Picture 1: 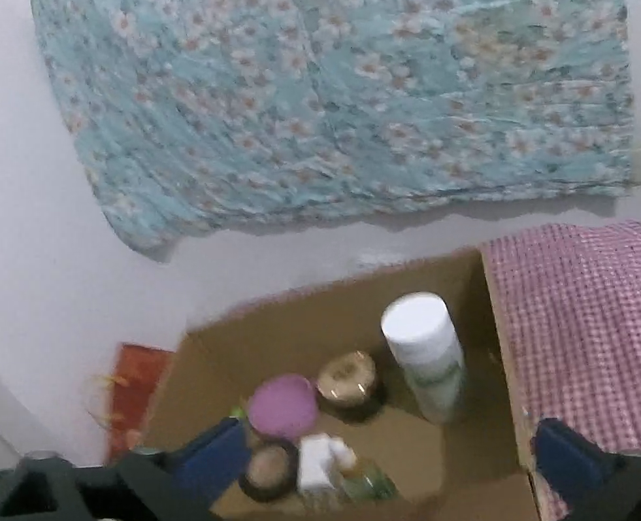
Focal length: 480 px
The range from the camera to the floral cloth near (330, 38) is 33 inches.
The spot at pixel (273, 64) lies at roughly 35 inches from the camera.
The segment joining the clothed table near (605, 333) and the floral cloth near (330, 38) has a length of 28 inches.
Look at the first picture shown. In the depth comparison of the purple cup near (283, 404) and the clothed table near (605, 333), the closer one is the clothed table.
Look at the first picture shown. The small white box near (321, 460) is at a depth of 14 inches.
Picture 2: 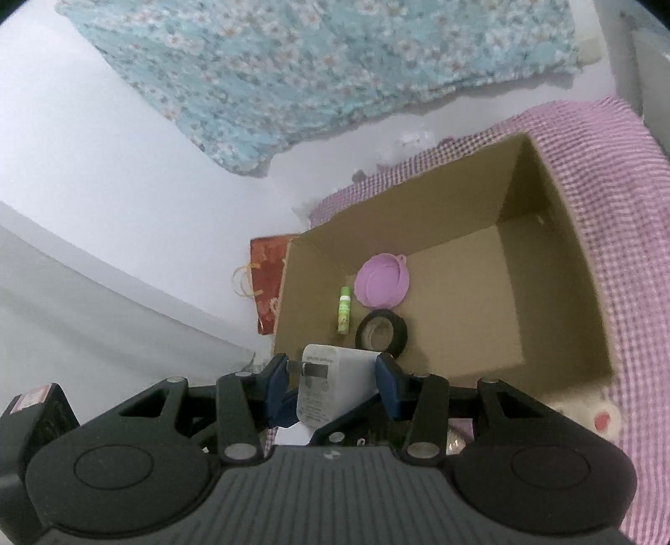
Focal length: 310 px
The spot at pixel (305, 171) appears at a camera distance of 43 inches.
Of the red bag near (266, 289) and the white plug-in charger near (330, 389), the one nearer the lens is the white plug-in charger.
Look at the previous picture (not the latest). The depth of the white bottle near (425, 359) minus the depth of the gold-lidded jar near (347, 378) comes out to -3 inches.
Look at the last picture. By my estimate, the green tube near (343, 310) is 16 inches from the camera.
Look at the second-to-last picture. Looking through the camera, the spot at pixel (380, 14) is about 32 inches away.
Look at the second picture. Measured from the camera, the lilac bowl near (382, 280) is 15 inches away.
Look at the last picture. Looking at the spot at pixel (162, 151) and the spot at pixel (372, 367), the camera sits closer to the spot at pixel (372, 367).
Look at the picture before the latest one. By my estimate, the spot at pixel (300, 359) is 19 inches from the camera.
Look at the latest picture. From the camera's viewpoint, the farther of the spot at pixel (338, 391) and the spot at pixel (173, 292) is the spot at pixel (173, 292).
